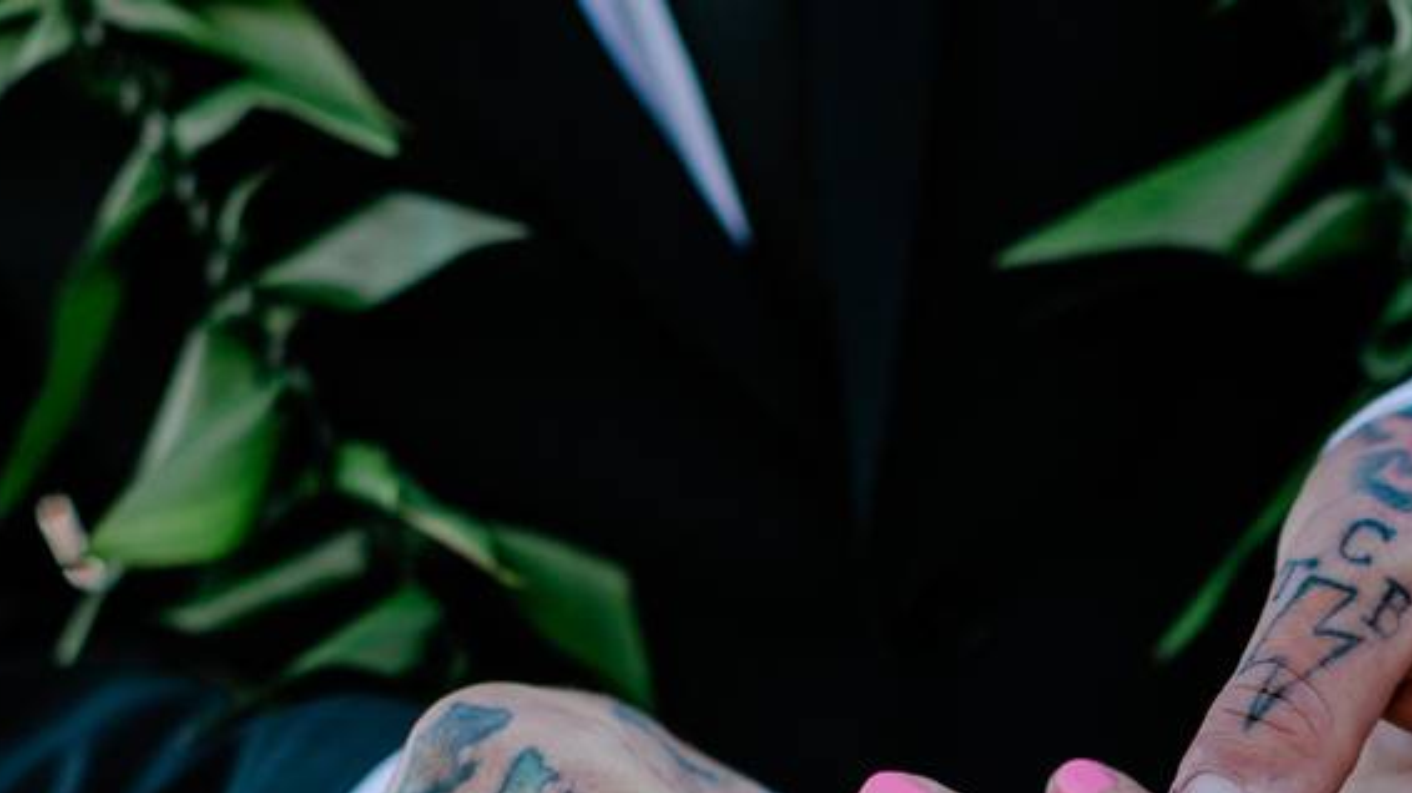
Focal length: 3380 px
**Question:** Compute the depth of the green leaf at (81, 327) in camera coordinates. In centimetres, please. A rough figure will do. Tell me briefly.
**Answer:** The green leaf at (81, 327) sits 74 cm from the camera.

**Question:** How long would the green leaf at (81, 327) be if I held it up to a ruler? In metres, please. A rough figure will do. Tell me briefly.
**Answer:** In real life, the green leaf at (81, 327) is about 0.09 m long.

